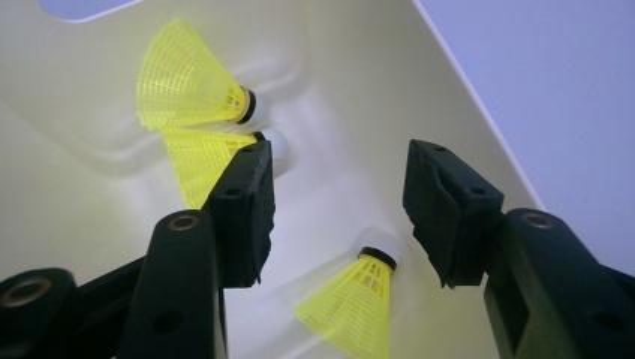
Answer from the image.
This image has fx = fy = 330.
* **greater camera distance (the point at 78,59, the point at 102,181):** point at 102,181
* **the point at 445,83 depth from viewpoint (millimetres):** 121
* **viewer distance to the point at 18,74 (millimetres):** 165
